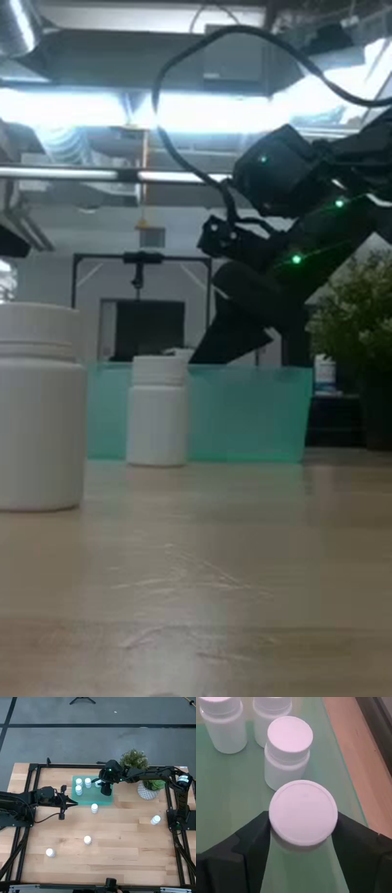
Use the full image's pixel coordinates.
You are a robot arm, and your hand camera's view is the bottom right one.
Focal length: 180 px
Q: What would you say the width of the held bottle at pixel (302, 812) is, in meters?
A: 0.036 m
